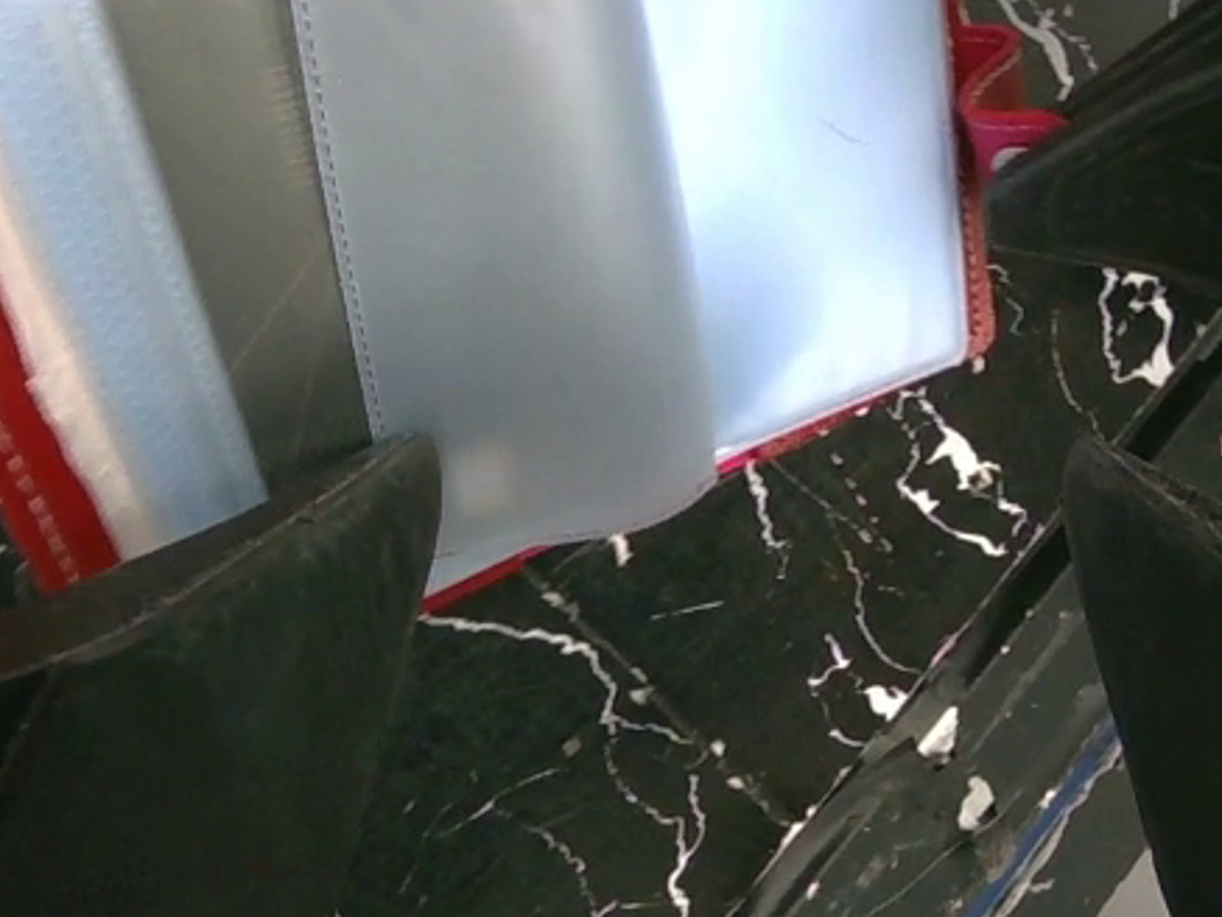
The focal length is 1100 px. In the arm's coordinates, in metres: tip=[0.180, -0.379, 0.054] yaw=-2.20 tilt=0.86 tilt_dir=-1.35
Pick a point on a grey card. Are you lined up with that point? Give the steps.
Grey card: at (202, 26)
Spot straight below the gripper: (648, 412)
Error right in the image: about -0.056 m
Error up in the image: about 0.057 m
Image right, in the arm's axes = (cos(yaw), sin(yaw)) = (cos(-2.20), sin(-2.20)) = (-0.589, -0.808)
Image up, in the arm's axes = (-sin(yaw), cos(yaw)) = (0.808, -0.589)
Move = error right * image right + error up * image up = -0.056 * (-0.589, -0.808) + 0.057 * (0.808, -0.589) = (0.079, 0.012) m
Target = tip + move = (0.180, -0.379) + (0.079, 0.012) = (0.259, -0.367) m
Distance to move = sqrt(0.079^2 + 0.012^2) = 0.080 m
Lined up (within 0.02 m)? 0.080 >= 0.02, so no
